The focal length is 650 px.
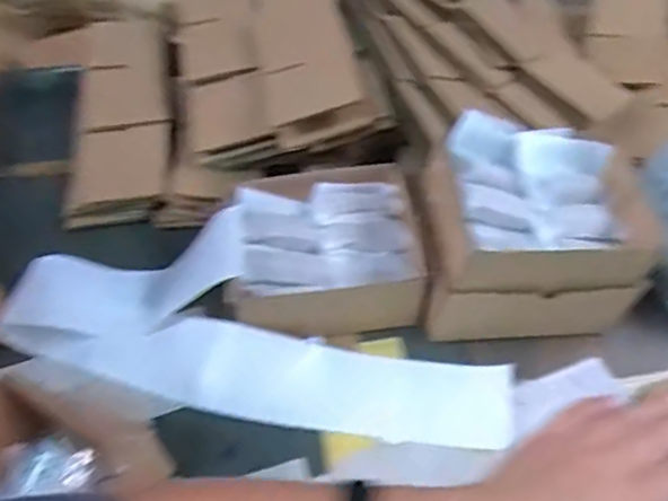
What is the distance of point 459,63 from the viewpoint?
72.0 centimetres

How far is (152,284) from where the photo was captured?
0.713 meters

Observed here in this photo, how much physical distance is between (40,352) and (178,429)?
178 mm

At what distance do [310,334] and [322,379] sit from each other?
4.5cm

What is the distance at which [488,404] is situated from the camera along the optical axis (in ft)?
2.047

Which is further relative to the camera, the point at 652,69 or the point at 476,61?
the point at 652,69

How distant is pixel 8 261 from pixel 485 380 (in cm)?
50.2

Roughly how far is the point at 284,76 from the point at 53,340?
0.361m

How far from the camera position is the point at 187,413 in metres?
0.614

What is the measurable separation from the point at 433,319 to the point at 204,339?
22.4 centimetres

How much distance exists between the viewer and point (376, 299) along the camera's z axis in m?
0.627

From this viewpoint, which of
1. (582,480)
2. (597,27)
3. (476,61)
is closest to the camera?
(582,480)

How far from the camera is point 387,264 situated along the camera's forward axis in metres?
0.639

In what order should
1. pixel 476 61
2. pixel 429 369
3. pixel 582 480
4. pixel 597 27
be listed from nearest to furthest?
pixel 582 480
pixel 429 369
pixel 476 61
pixel 597 27

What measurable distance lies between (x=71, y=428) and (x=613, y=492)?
466 mm

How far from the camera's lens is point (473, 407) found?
0.627 metres

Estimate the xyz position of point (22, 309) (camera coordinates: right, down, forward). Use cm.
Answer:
(-31.4, 6.0, 66.5)

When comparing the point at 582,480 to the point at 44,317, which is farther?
the point at 44,317

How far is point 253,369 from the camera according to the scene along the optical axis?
2.048ft

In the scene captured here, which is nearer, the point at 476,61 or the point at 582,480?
the point at 582,480

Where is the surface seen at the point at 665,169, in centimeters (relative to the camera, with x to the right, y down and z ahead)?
(34.4, -8.4, 66.3)

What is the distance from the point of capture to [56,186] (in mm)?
775

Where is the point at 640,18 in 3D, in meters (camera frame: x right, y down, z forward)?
(0.409, -0.309, 0.854)
